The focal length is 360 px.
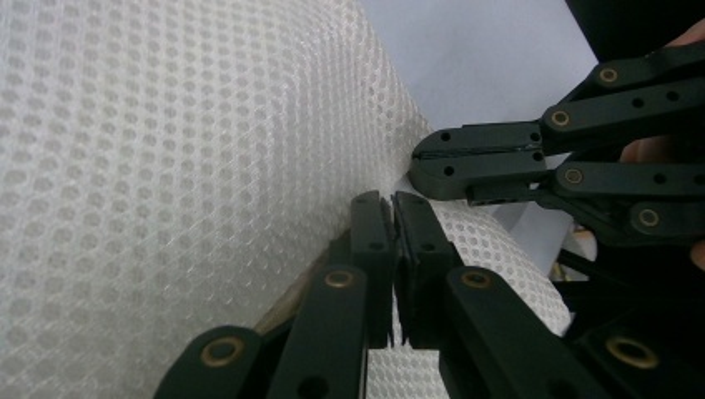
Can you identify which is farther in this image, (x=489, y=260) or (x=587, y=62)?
(x=587, y=62)

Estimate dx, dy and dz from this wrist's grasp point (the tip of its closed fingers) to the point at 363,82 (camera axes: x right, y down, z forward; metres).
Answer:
(-0.006, -0.048, 0.012)

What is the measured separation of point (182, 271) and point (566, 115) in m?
0.125

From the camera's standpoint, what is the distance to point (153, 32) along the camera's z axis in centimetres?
9.2

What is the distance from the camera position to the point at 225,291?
9.0 cm

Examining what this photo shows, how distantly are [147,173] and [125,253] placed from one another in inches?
0.74

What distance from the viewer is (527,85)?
0.208 m

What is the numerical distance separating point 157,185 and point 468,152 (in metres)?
0.096

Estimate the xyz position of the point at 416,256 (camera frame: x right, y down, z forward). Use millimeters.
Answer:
(13, 12, 74)

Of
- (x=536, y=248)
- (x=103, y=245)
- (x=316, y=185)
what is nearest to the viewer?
(x=103, y=245)

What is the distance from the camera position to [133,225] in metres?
0.082

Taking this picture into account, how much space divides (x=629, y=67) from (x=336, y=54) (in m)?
0.098

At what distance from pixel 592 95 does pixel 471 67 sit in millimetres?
68

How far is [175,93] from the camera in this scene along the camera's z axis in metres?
0.091

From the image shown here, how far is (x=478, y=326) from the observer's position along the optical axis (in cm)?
5.7

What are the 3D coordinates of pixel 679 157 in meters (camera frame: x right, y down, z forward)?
(0.112, -0.015, 0.123)

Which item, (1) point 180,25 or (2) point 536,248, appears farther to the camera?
(2) point 536,248

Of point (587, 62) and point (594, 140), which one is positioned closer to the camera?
point (594, 140)

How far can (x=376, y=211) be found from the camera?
0.093m

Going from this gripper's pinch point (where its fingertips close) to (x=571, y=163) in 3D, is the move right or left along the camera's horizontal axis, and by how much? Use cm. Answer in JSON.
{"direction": "right", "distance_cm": 6.0}

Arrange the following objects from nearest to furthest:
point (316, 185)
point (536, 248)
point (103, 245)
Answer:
point (103, 245)
point (316, 185)
point (536, 248)

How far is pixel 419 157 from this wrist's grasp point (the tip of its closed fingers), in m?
0.030

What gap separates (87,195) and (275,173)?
0.043m

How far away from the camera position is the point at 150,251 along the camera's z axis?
0.083m

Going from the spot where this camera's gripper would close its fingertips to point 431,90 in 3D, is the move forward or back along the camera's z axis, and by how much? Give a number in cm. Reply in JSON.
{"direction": "forward", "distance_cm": 4.6}

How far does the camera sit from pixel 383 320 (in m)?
0.077

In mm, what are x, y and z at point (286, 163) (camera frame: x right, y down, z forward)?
(-19, -10, 103)
